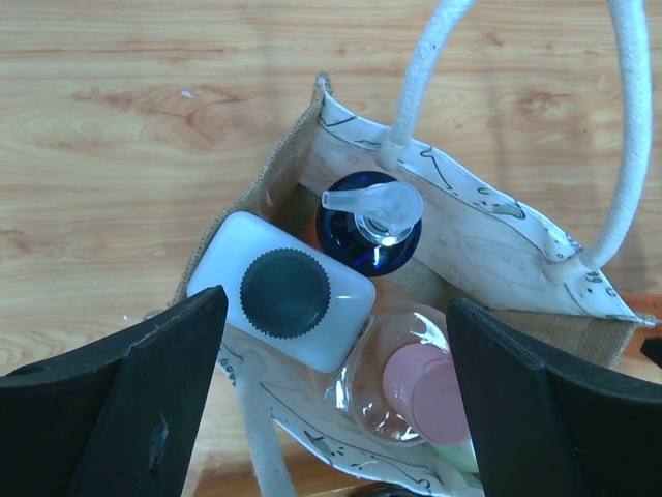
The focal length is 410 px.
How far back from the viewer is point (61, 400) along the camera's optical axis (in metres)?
0.062

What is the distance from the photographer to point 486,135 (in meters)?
0.368

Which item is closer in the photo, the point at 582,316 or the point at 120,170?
the point at 582,316

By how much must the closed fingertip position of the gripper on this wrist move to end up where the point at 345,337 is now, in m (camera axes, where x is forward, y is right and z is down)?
(0.021, 0.004, 0.017)

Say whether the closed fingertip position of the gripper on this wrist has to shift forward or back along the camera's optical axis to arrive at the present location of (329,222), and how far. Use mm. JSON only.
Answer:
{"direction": "forward", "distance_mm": 44}

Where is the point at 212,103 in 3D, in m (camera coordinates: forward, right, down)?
(0.329, -0.102, -0.122)

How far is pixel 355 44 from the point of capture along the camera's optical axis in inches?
13.90

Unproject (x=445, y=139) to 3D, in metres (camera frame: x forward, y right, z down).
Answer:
(0.361, 0.097, -0.101)

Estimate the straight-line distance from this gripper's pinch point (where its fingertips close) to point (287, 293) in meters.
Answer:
0.019

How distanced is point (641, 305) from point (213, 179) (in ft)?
1.251

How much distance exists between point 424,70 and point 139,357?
0.134m

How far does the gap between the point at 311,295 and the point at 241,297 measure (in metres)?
0.026

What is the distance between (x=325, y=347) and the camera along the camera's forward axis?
0.168 meters

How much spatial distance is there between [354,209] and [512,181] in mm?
262

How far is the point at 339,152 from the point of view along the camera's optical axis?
0.216 meters

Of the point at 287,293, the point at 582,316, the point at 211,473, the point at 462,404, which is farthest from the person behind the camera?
the point at 211,473

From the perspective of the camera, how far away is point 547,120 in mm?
380

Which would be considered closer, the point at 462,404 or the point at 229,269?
the point at 462,404

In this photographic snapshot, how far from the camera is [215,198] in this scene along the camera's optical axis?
12.79 inches

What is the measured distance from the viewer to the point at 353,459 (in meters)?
0.183

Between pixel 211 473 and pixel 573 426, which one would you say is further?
pixel 211 473

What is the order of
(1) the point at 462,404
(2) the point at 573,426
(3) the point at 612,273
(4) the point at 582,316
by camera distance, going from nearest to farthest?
(2) the point at 573,426, (1) the point at 462,404, (4) the point at 582,316, (3) the point at 612,273

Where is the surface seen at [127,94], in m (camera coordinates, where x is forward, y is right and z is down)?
(0.319, -0.167, -0.126)

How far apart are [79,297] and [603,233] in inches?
13.49

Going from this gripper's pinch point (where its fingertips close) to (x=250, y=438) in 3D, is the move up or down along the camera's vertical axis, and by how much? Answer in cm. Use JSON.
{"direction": "down", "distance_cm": 4.9}

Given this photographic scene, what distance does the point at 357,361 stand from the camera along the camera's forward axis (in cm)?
17.2

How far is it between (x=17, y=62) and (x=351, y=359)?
344 mm
